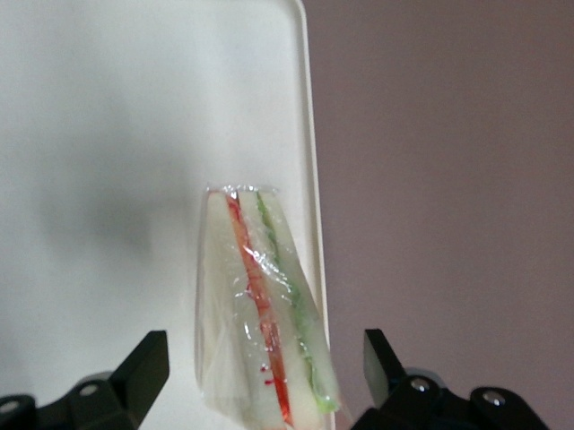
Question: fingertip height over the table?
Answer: 3.7 in

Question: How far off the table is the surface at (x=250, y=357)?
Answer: 2.3 in

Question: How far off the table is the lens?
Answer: 9.7 in

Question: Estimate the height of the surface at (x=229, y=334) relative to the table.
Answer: 1.8 in

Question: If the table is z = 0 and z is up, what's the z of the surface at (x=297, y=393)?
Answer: 2.6 in

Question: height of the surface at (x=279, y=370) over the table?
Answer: 2.5 in

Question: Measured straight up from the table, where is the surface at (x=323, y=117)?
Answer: 0.0 in

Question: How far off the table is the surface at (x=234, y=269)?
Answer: 1.5 in

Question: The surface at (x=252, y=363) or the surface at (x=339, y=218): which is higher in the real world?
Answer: the surface at (x=252, y=363)

